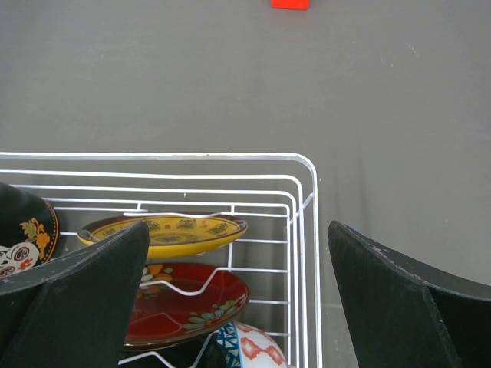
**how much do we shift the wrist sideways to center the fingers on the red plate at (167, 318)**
Roughly 5.4 cm to the left.

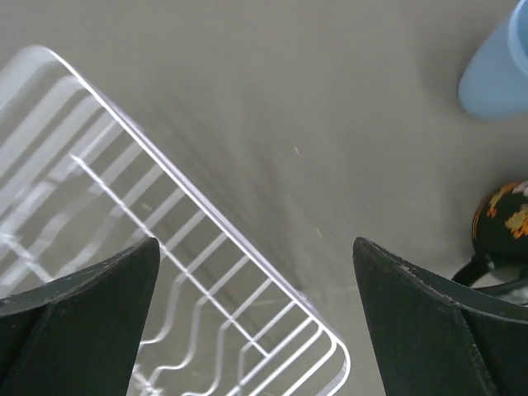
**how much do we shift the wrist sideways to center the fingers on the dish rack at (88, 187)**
Roughly 18.7 cm to the left.

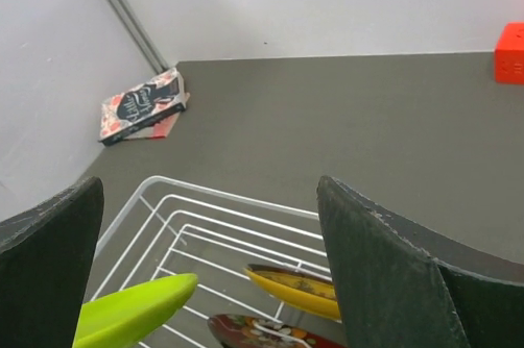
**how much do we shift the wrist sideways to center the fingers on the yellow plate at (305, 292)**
Roughly 7.4 cm to the right.

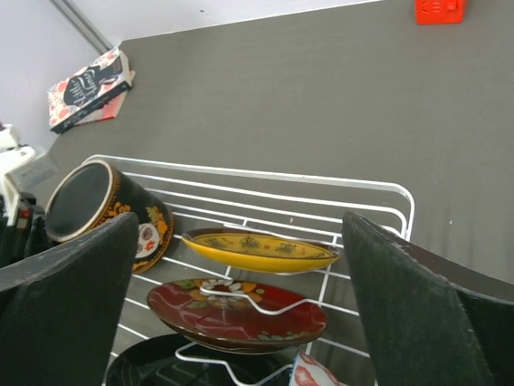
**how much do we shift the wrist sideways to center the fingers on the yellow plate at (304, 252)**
Roughly 5.3 cm to the right.

